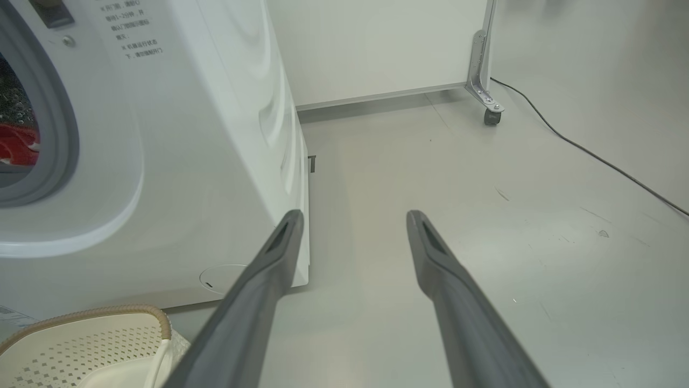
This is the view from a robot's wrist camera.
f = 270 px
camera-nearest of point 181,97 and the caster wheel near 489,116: point 181,97
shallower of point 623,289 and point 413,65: point 623,289
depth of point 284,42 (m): 0.708
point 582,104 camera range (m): 0.790
